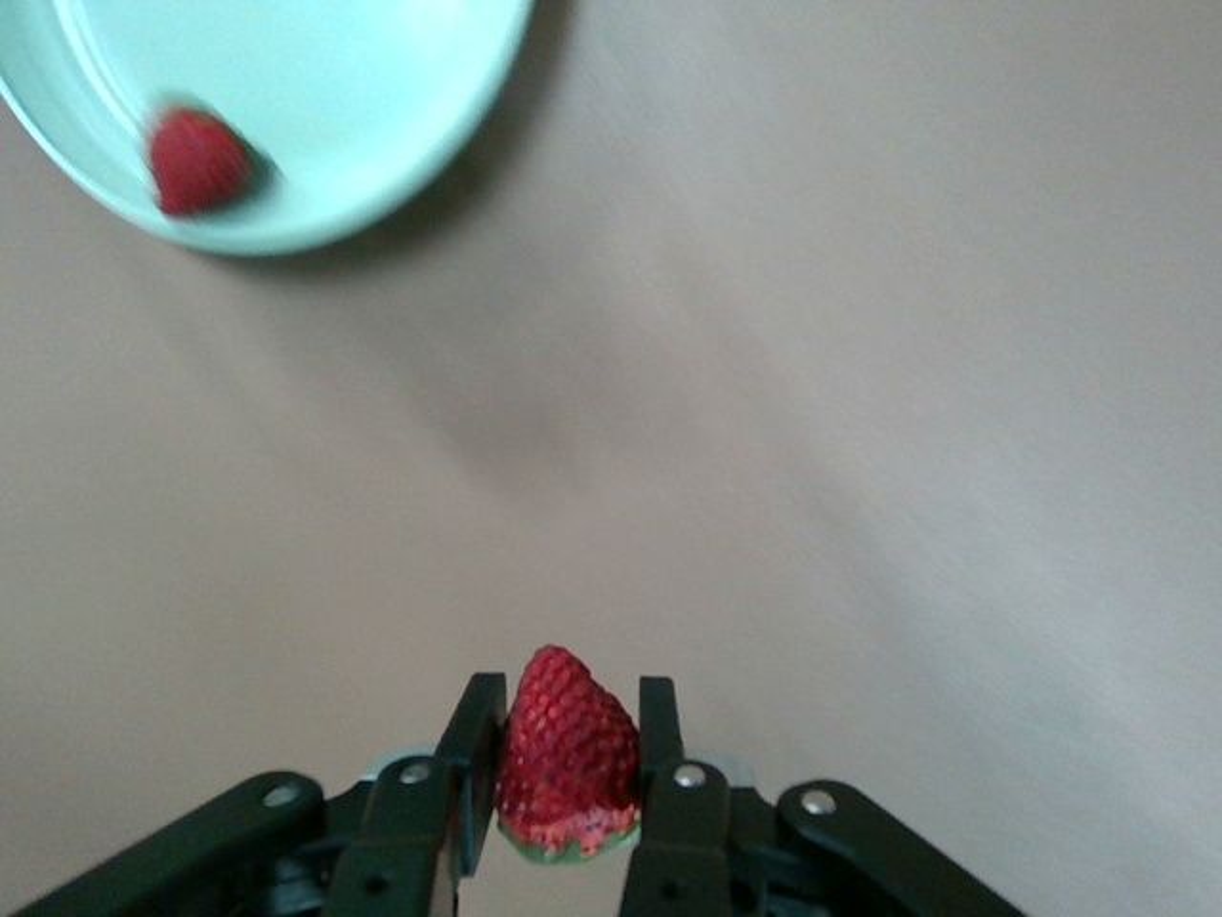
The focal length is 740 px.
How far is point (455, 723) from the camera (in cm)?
13.9
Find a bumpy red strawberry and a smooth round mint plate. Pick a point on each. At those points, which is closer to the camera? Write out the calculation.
Bumpy red strawberry: at (569, 753), depth ≈ 13.3 cm
Smooth round mint plate: at (358, 94), depth ≈ 24.0 cm
Depths: 13.3 < 24.0
Closer: bumpy red strawberry
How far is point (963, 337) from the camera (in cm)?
23.0
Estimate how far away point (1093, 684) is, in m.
0.245
